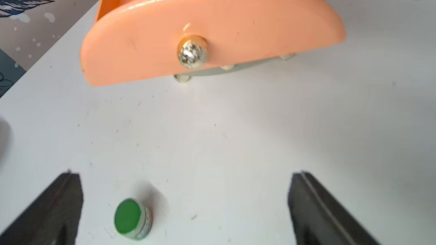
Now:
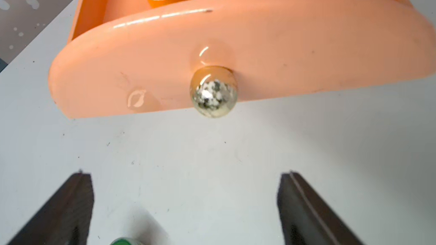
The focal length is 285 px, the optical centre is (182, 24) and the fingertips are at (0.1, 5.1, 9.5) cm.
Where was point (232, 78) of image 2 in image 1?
[204, 43]
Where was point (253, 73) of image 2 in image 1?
[218, 41]
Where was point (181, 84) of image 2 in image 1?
[171, 50]
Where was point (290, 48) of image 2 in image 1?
[239, 21]
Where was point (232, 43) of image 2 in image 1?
[203, 18]
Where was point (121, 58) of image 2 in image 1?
[133, 30]
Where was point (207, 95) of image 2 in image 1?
[187, 53]
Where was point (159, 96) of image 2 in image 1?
[157, 62]
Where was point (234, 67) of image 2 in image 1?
[206, 36]
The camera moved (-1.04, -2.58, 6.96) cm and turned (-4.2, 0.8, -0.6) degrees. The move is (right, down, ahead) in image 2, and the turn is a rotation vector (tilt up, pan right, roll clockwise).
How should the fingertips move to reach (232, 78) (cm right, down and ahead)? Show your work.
Same point in image 1: (204, 43)
Lens distortion: small
With the camera's turn undone = (204, 43) rotated by (4.2, -0.8, 0.6) degrees = (200, 22)
Disparity in y = 22 − 78 = -56 px
Pixels from centre = 22 − 24 = -2 px
Depth = (focal length × move down − pixels from centre × move ahead) ÷ disparity = (285 × (-2.58) − (-2) × 6.96) ÷ (-56) = (-735.3 − (-13.92)) ÷ (-56) = -721.38 ÷ (-56) = 12.9 cm
Right of the camera = (x − centre x) × depth ÷ focal length = (232 − 182) × 12.9 ÷ 285 = 2.3 cm
Down from the camera = (y − centre y) × depth ÷ focal length = (78 − 24) × 12.9 ÷ 285 = 2.4 cm
Offset = (right, down, depth) − fingertips = (2.3, 2.4, 12.9) − (0.1, 5.1, 9.5) = (2.2, -2.7, 3.4) cm
Between the fingers? no
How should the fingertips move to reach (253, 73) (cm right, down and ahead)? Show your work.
Same point in image 1: (218, 41)
Lens distortion: small
With the camera's turn undone = (218, 41) rotated by (4.2, -0.8, 0.6) degrees = (214, 20)
Disparity in y = 20 − 73 = -53 px
Pixels from centre = 20 − 24 = -4 px
Depth = (focal length × move down − pixels from centre × move ahead) ÷ disparity = (285 × (-2.58) − (-4) × 6.96) ÷ (-53) = (-735.3 − (-27.84)) ÷ (-53) = -707.46 ÷ (-53) = 13.3 cm
Right of the camera ≈ 3.3 cm
Down from the camera ≈ 2.1 cm
Offset = (right, down, depth) − fingertips = (3.3, 2.1, 13.3) − (0.1, 5.1, 9.5) = (3.2, -3.0, 3.8) cm
Between the fingers? no
